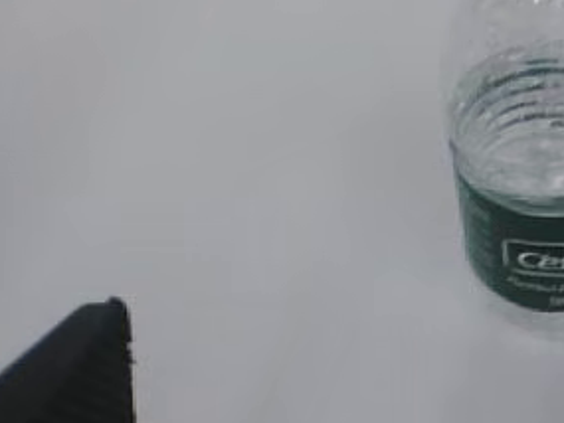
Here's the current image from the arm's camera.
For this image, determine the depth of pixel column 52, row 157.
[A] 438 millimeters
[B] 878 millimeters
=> A
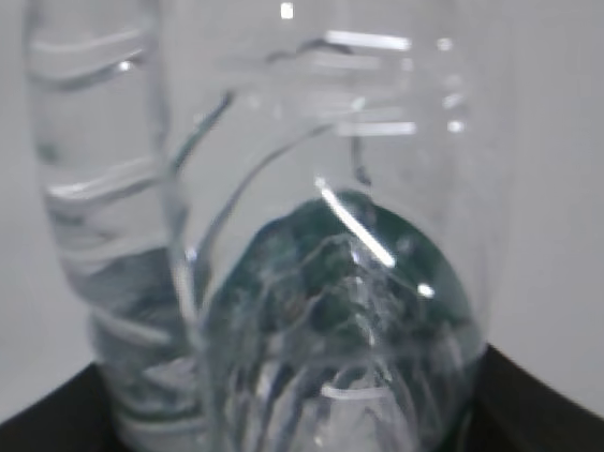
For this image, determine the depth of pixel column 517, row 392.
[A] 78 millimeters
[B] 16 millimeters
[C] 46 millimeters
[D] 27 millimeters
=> A
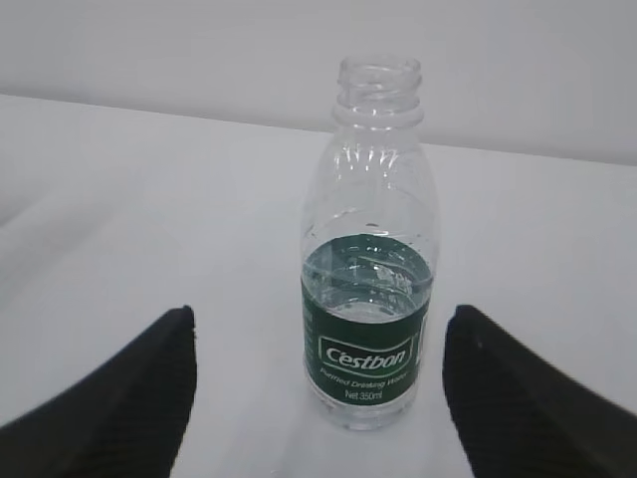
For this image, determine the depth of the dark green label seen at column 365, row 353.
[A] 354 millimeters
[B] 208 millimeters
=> B
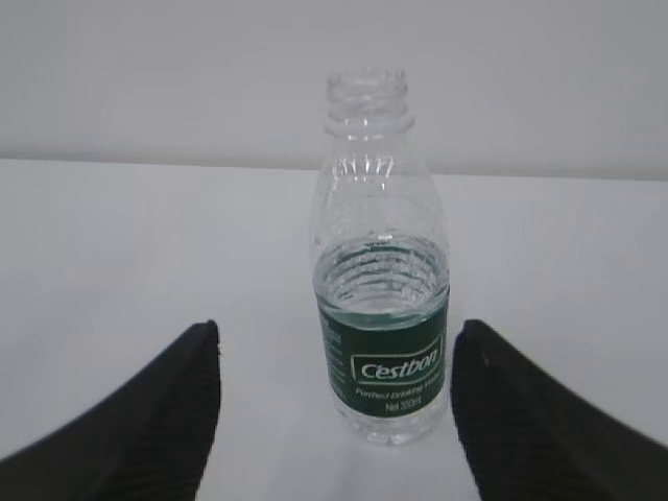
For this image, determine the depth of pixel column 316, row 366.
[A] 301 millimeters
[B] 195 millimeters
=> A
